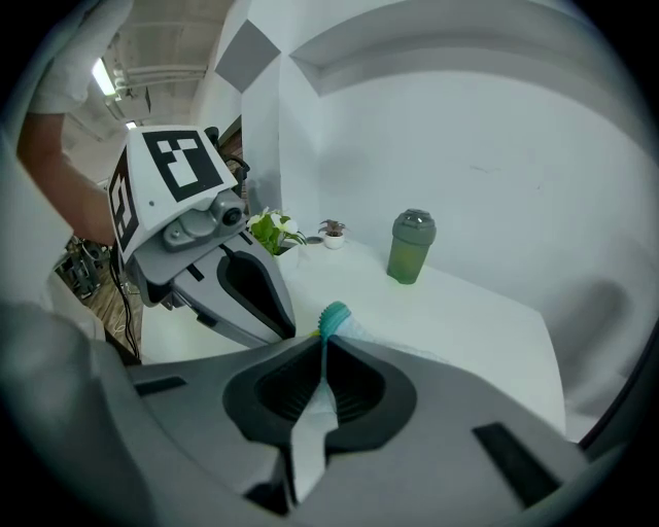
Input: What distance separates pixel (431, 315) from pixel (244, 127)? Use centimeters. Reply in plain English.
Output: The estimated distance from pixel (244, 127) to pixel (431, 315) is 104.2 centimeters.
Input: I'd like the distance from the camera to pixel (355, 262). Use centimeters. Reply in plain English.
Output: Pixel (355, 262) sits 40.1 centimeters from the camera.
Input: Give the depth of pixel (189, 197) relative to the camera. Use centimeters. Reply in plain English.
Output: Looking through the camera, pixel (189, 197) is about 7.7 centimeters away.
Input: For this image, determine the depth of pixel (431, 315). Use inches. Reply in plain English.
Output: The range from the camera to pixel (431, 315) is 9.6 inches.
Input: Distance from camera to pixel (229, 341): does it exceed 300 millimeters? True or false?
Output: False.
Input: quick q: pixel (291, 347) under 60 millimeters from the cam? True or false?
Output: False.
